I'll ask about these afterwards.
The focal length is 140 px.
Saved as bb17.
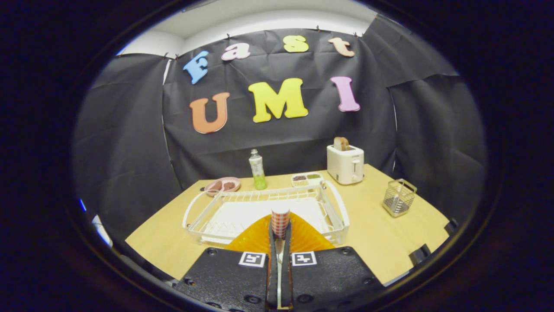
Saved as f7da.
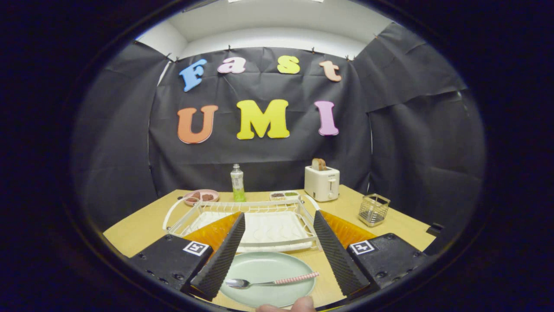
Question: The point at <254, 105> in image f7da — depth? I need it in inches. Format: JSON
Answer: {"value_in": 33.2}

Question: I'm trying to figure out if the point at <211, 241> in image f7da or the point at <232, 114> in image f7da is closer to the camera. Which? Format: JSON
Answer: {"value": "point at <211, 241> in image f7da"}

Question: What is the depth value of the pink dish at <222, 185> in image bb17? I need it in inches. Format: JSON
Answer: {"value_in": 27.7}

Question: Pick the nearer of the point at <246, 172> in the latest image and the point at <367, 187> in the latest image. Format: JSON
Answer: {"value": "point at <246, 172> in the latest image"}

